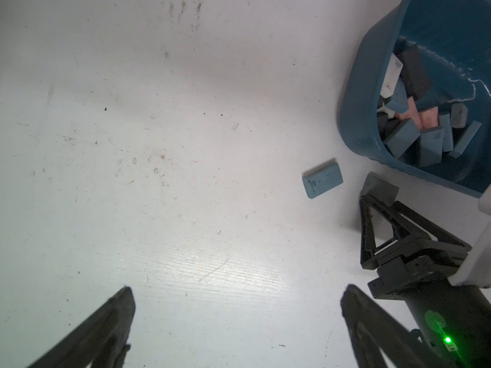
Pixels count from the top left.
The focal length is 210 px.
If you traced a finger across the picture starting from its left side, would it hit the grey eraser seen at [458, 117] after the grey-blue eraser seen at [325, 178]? yes
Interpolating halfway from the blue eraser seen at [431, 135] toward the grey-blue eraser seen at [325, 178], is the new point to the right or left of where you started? left
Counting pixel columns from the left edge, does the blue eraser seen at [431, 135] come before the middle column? no
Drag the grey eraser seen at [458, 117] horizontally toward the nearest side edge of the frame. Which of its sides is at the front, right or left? right
